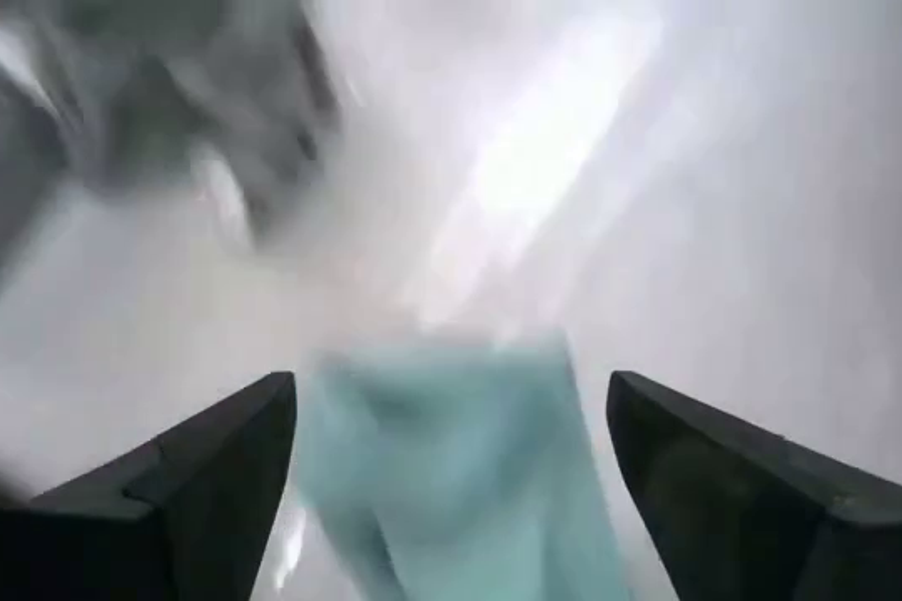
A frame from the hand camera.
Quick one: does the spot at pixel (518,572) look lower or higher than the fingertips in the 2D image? Lower
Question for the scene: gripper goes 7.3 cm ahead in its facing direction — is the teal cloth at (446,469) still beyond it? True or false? True
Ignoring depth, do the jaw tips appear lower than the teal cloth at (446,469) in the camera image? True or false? False
